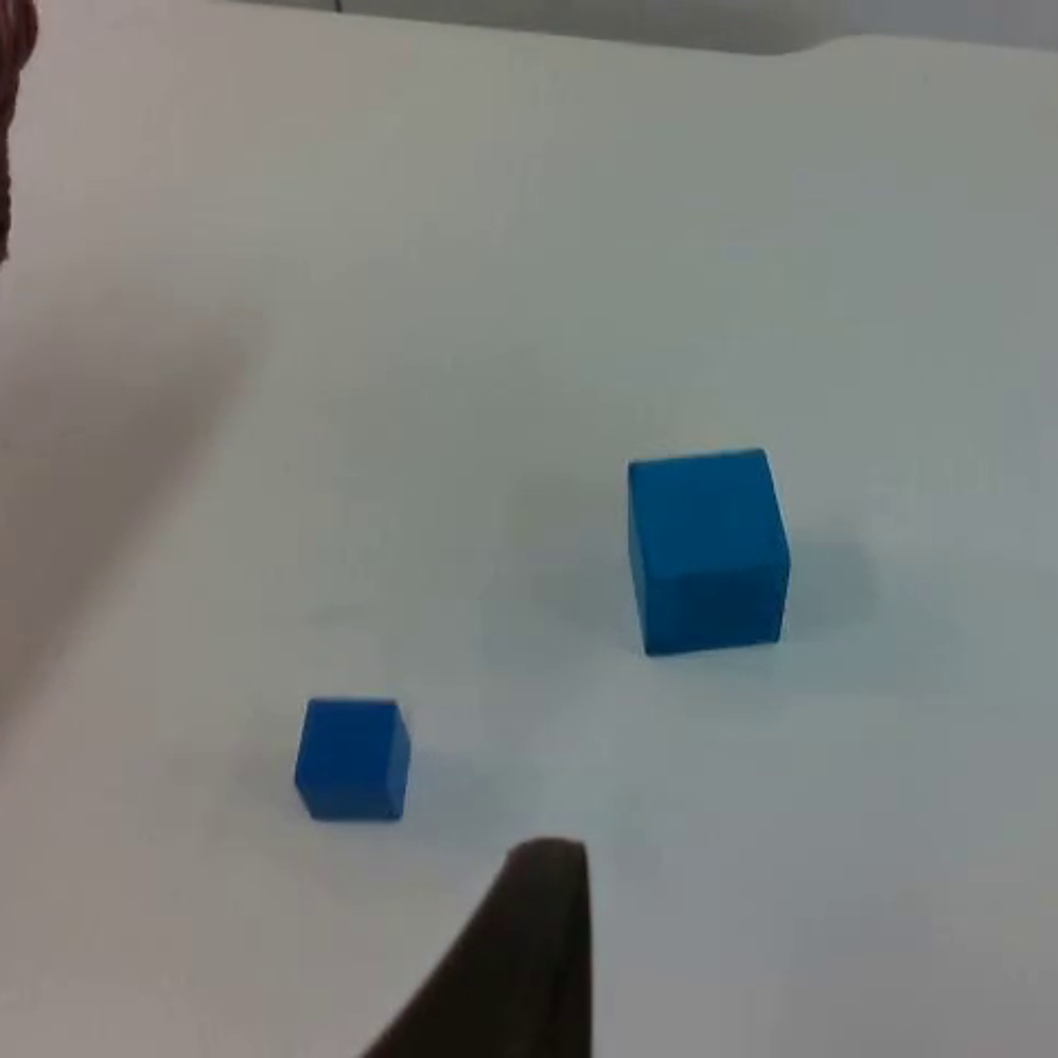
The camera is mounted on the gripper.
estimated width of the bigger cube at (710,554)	2 inches.
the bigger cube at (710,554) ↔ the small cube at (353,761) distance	5 inches.
